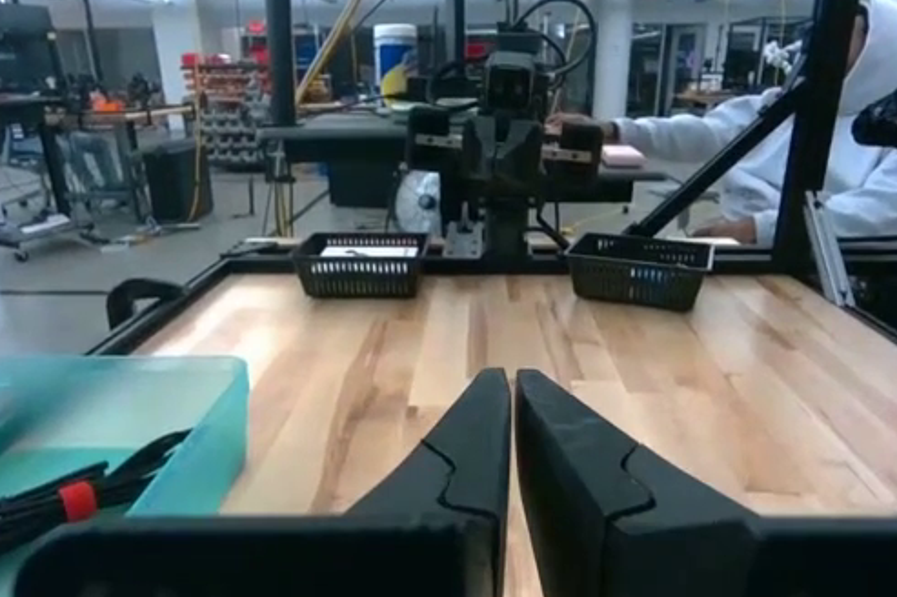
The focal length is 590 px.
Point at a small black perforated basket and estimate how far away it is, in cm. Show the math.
Location: (628, 270)
Edges: (571, 265), (703, 278)
Size in the image = √((703 − 571)² + (278 − 265)²) = 133 px
True size ≈ 10.6 cm
Distance = focal length × true size / size in the image = 590 × 10.6 / 133 = 47.0 cm
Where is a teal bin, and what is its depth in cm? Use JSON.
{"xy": [35, 415], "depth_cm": 33.4}
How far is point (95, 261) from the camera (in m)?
2.59
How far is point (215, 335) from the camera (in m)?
0.43
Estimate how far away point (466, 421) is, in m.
0.08
